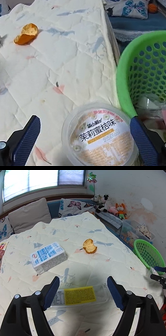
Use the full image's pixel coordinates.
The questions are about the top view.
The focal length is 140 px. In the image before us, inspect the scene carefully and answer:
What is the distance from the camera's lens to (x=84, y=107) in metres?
0.158

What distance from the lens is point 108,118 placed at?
0.146 metres

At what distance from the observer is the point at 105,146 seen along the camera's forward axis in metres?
0.130

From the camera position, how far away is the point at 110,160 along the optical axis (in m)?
0.119

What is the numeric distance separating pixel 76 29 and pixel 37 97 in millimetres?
179

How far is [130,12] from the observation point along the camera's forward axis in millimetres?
873

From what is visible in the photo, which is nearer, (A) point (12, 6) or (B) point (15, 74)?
(B) point (15, 74)

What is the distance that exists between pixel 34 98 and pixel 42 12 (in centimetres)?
35.0

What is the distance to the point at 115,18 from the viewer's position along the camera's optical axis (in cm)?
91.1

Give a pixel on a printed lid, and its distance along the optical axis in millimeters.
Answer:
(102,140), 134 millimeters

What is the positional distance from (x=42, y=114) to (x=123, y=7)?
1.008 m

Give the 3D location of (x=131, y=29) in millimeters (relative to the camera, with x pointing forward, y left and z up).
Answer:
(791, -312, 344)

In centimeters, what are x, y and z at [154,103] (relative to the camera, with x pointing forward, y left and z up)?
(31.1, -18.1, -5.3)

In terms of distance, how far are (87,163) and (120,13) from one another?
40.20 inches

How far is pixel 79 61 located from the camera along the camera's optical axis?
0.725 ft

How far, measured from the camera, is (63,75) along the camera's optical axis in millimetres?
208

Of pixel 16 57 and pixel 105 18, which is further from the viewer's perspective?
pixel 105 18

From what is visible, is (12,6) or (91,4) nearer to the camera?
(91,4)
